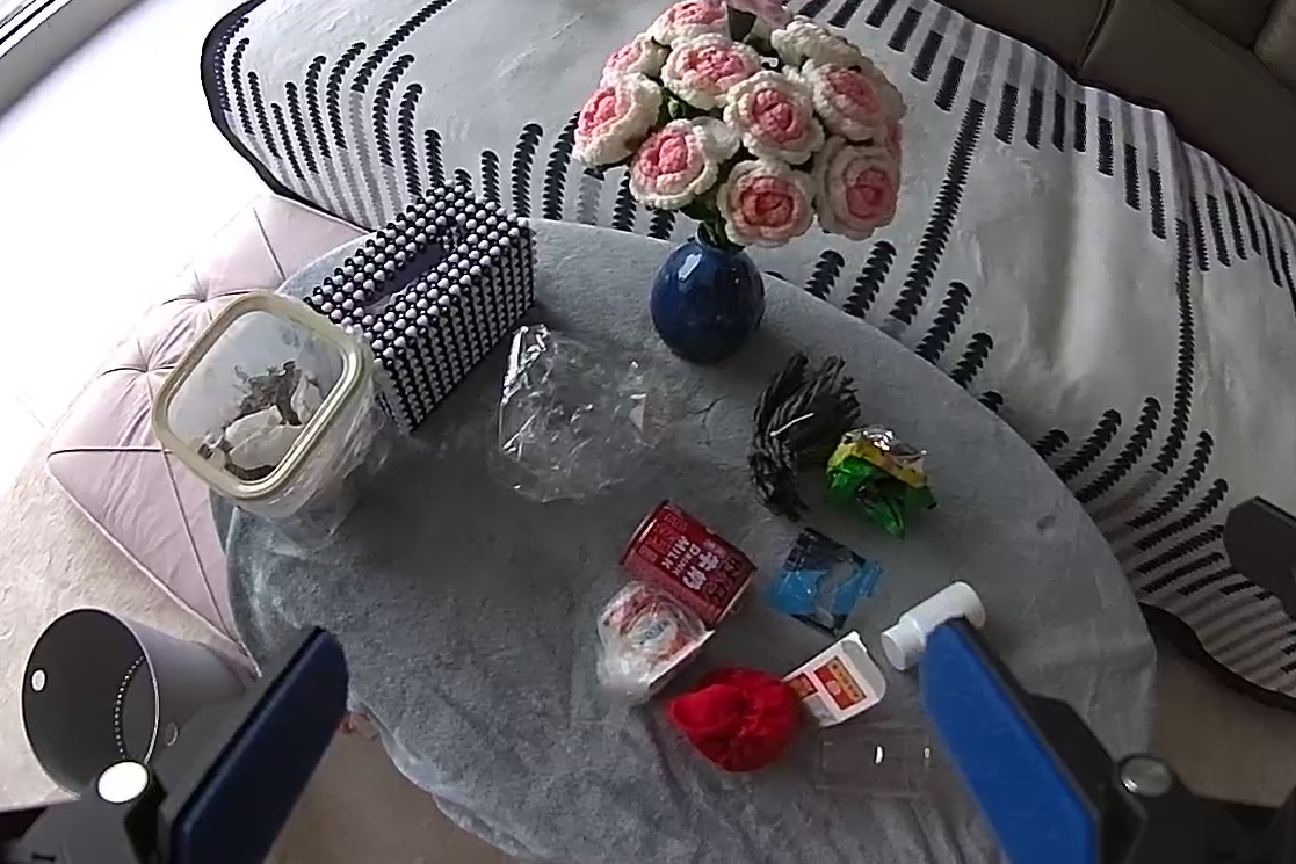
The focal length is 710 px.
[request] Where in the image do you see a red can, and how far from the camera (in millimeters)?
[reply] x=690, y=558, 513 millimetres
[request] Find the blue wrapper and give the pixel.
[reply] x=822, y=581
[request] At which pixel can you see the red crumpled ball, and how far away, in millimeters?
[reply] x=737, y=718, 456 millimetres
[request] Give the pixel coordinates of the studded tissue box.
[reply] x=433, y=295
